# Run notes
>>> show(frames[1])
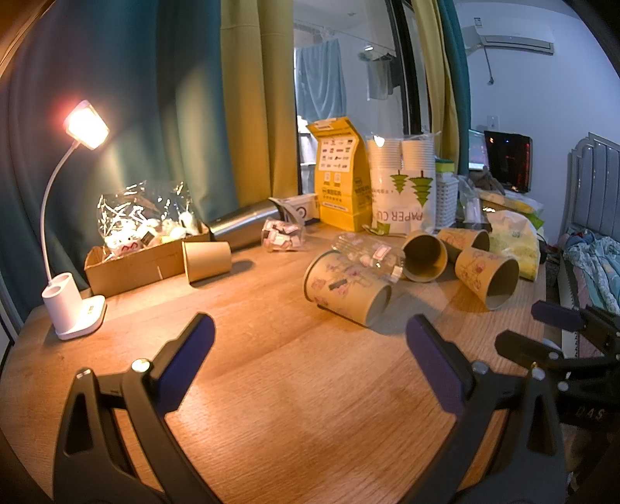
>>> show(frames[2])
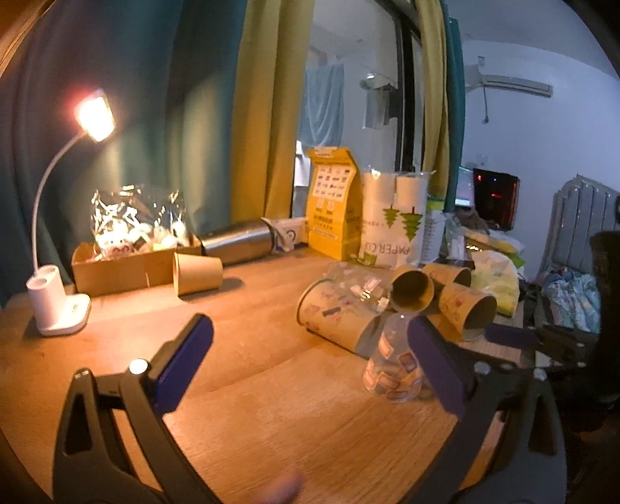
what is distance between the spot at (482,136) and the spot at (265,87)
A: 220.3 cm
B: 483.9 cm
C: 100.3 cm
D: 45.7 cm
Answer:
A
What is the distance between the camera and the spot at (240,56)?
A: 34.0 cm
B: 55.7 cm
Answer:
A
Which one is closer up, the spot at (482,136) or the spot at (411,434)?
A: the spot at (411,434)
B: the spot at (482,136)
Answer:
A
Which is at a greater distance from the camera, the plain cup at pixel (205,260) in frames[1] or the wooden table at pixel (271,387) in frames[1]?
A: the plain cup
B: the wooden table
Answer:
A
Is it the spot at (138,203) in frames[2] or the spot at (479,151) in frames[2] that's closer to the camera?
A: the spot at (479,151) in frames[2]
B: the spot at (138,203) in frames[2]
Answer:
B
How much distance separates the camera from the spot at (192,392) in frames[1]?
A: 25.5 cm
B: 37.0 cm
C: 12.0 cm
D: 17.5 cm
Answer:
D
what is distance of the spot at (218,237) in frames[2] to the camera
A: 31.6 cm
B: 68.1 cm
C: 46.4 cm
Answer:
C
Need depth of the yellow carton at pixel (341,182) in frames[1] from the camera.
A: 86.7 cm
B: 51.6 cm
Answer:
B
